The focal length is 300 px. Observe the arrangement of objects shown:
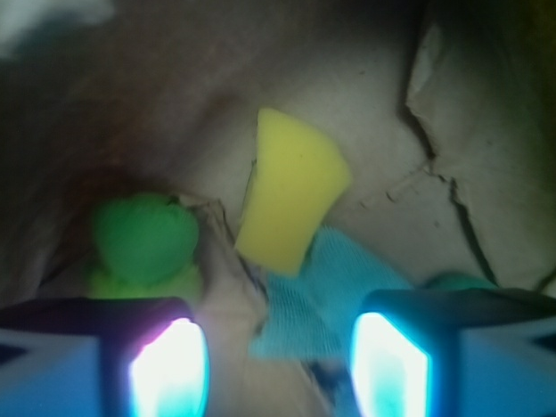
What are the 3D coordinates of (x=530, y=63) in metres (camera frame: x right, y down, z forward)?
(0.106, -0.061, 0.114)

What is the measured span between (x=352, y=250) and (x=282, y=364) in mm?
62

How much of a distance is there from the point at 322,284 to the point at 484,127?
3.77 inches

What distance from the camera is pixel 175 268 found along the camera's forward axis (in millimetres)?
100

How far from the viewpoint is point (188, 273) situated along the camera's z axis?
10.6 centimetres

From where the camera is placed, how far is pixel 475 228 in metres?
0.13

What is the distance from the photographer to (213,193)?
0.12 metres

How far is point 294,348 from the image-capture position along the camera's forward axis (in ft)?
0.42

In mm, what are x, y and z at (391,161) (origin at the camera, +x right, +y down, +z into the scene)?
(48, -20, 124)

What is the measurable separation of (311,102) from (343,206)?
0.04m

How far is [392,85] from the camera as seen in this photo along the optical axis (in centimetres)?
11.7

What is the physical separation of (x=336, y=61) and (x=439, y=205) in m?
0.08

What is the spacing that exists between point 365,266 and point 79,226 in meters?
0.12

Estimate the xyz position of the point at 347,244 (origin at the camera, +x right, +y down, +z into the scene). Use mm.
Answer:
(30, 16, 128)

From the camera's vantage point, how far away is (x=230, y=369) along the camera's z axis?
134 mm

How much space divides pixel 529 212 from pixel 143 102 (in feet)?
0.57

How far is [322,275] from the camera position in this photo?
4.89 inches

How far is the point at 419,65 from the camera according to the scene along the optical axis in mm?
111
